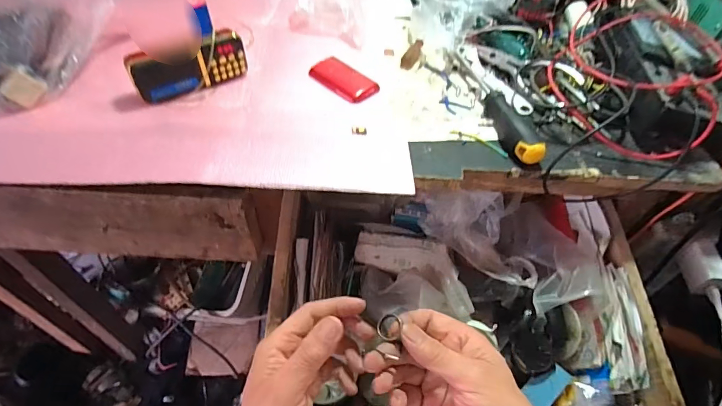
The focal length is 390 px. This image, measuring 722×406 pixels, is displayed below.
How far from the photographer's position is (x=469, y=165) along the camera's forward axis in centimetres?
38.4

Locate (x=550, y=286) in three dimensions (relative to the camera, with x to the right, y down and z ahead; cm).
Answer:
(20.7, 9.1, 42.3)

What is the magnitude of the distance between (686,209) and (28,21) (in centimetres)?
77.2

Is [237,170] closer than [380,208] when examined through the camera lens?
Yes

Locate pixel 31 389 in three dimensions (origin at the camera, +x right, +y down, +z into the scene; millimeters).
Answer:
(-778, 441, 918)

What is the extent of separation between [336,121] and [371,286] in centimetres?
19.3

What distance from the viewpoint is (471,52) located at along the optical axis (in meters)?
0.493

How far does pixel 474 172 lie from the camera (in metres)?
0.384

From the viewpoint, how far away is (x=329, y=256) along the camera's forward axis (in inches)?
18.08

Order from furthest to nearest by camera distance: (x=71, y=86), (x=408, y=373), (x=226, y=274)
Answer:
(x=226, y=274), (x=71, y=86), (x=408, y=373)

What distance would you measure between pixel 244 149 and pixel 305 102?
100 millimetres

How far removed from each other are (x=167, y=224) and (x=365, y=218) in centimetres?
24.6

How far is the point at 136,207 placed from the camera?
0.447 metres

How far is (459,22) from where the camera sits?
1.662 feet

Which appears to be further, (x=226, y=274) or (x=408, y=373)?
(x=226, y=274)

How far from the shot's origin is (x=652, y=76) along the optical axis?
0.404m

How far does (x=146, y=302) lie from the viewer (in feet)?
2.844

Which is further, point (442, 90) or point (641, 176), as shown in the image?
point (442, 90)

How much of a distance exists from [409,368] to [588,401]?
21.6 centimetres

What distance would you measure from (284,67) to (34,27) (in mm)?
249

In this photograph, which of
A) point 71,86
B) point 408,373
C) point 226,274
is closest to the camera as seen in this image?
point 408,373

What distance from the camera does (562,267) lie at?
0.425 metres

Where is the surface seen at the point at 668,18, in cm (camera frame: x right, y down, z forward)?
(34.0, -20.4, 43.0)
